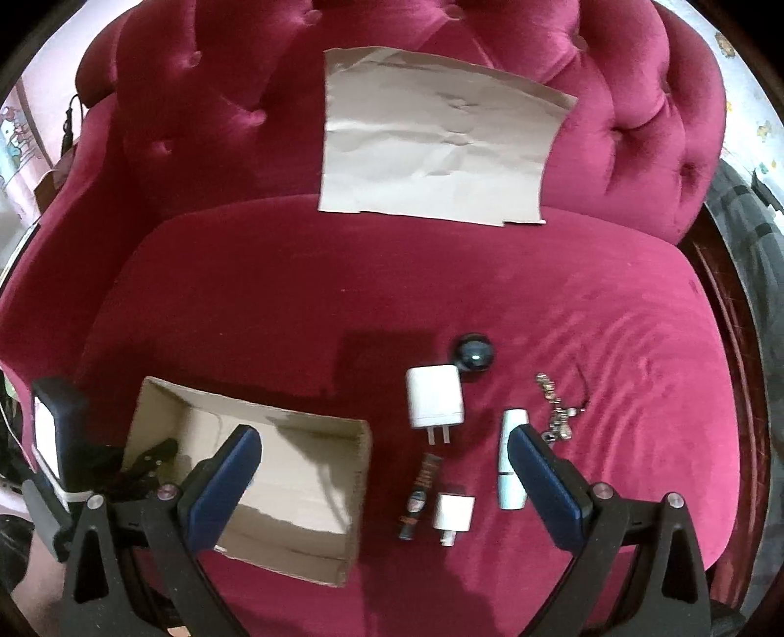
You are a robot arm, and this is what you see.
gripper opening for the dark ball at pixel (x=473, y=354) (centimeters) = 4
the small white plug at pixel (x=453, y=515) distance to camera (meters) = 0.20
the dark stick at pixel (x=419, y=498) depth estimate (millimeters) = 224
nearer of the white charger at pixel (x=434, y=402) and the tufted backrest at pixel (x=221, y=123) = white charger
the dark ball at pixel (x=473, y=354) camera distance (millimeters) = 246
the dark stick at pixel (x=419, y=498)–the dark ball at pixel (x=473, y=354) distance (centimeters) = 13
